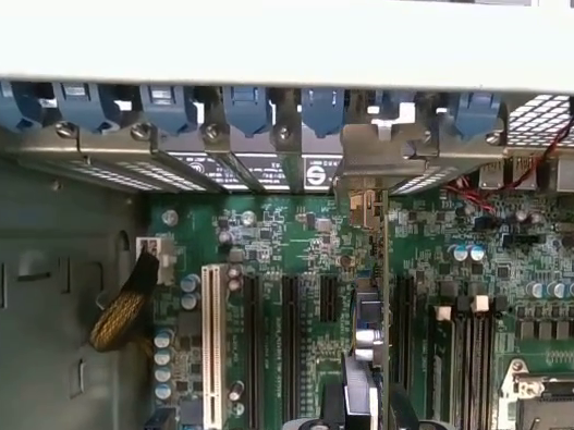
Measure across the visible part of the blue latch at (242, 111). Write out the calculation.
True size ≈ 1.2 cm
Edges: (224, 111), (270, 111)
Size in pixels = 270 − 224 = 46 px
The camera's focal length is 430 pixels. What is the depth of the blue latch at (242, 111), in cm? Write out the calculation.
Depth = focal length × true size ÷ size in pixels = 430 × 1.2 ÷ 46 = 11.2 cm
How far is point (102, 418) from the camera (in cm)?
19.2
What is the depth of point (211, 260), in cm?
23.2
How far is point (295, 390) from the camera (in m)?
0.234
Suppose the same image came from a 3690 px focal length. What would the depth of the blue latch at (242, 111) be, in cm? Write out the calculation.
Depth = focal length × true size ÷ size in pixels = 3690 × 1.2 ÷ 46 = 96.3 cm
